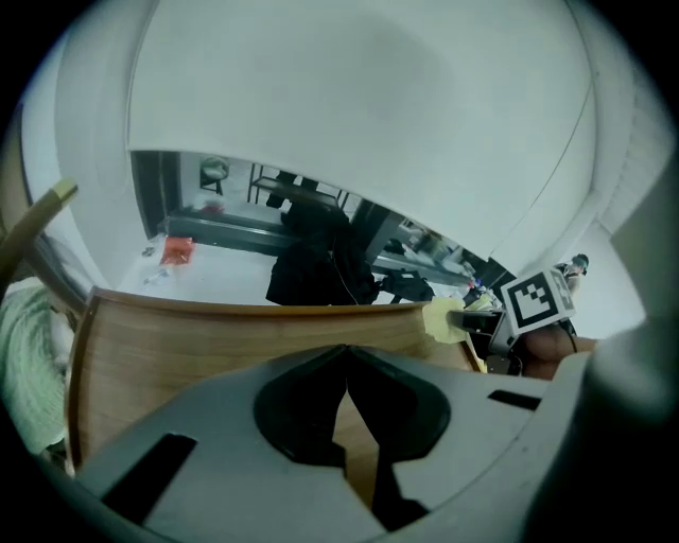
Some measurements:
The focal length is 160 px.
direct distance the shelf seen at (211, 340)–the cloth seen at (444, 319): 357 millimeters
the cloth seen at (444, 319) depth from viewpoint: 265 millimeters
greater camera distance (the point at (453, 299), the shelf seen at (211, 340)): the point at (453, 299)
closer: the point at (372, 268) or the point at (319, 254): the point at (319, 254)
